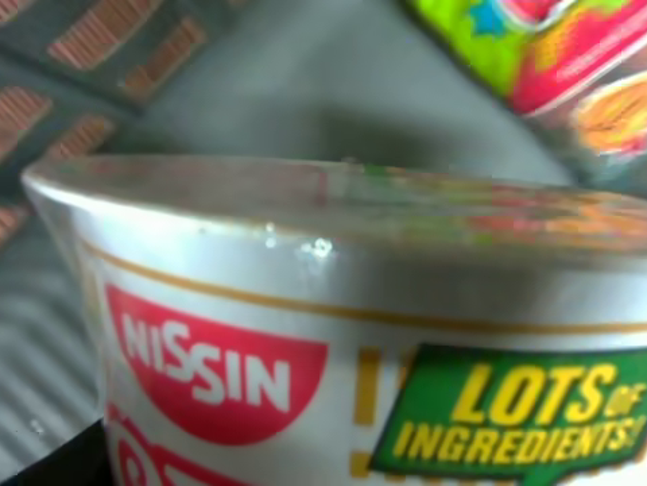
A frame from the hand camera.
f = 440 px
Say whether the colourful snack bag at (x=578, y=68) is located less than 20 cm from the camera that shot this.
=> yep
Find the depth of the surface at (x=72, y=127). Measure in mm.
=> 119
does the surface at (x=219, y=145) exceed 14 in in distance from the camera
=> nope
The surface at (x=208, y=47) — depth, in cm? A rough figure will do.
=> 15
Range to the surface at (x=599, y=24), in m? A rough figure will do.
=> 0.10
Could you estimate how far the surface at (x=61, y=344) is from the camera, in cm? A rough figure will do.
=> 16
